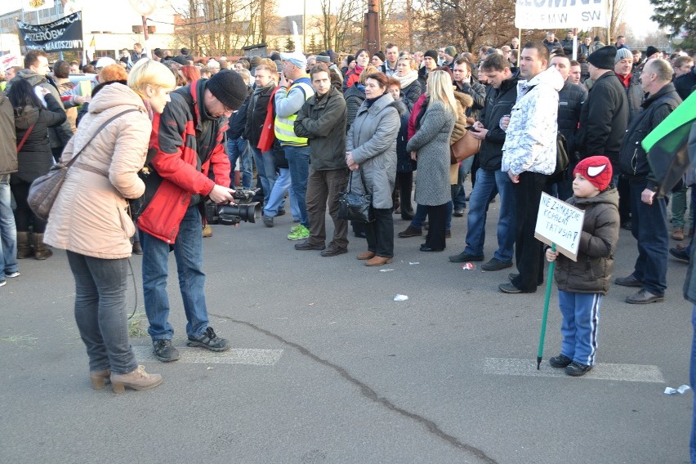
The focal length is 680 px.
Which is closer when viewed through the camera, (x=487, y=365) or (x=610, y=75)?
(x=487, y=365)

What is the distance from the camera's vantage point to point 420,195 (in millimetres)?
7512

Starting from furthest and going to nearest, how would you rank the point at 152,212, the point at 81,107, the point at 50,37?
1. the point at 50,37
2. the point at 81,107
3. the point at 152,212

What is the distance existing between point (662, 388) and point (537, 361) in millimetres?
770

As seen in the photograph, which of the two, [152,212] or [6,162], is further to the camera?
[6,162]

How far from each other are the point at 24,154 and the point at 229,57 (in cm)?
2273

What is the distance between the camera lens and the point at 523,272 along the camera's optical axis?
6137mm

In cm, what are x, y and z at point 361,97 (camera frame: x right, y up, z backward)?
(17, 165, -834)

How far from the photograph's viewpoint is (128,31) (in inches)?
2458

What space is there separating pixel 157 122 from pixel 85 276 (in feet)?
3.50

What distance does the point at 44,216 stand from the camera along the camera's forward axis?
4074 mm

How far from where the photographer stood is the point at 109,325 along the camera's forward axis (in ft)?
13.8

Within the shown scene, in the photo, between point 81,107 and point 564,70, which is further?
point 81,107

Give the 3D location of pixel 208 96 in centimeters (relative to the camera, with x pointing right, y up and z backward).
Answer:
(-94, 91, -456)

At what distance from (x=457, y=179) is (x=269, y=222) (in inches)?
103

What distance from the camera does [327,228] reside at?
9055mm

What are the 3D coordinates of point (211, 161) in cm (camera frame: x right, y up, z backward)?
(-102, 53, -507)

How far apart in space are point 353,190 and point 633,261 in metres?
3.05

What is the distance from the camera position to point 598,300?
4426 mm

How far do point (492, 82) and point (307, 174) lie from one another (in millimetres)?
2777

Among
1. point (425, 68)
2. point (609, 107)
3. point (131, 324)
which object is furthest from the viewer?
point (425, 68)

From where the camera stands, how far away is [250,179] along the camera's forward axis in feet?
36.8

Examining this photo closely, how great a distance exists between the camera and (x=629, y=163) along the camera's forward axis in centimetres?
611
